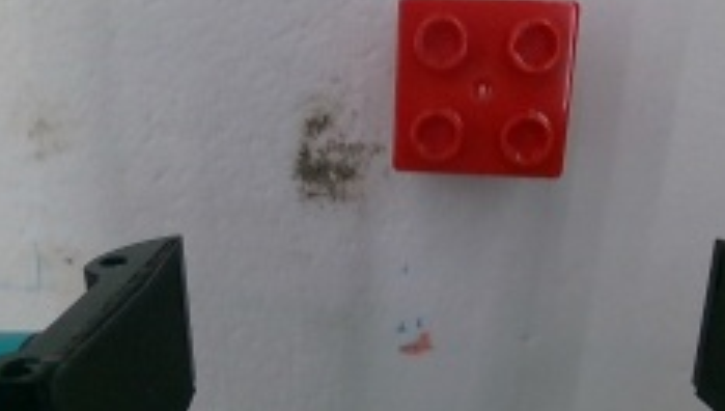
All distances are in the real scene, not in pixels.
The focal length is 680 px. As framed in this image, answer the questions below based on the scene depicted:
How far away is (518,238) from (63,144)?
115 mm

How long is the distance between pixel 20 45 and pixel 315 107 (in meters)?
0.073

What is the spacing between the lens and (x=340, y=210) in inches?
6.59

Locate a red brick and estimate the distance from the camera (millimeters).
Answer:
(486, 85), 119 millimeters

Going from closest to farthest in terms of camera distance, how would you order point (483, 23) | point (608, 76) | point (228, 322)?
1. point (483, 23)
2. point (608, 76)
3. point (228, 322)

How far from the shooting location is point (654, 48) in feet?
0.502

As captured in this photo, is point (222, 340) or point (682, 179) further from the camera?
point (222, 340)

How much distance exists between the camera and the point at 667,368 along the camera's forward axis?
0.170 metres

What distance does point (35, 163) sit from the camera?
17.2 centimetres

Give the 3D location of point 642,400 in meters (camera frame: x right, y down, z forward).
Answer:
(0.074, 0.051, 0.172)

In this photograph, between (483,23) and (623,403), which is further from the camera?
(623,403)

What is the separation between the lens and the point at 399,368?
177 millimetres

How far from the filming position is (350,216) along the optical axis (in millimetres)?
168

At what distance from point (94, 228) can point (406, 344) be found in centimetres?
8.6

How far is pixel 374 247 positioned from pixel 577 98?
0.197 ft

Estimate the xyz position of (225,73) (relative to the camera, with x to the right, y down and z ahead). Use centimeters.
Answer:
(-3.2, -3.1, 16.3)

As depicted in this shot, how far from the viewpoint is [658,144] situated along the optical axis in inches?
6.20

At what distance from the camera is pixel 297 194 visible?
6.60 inches
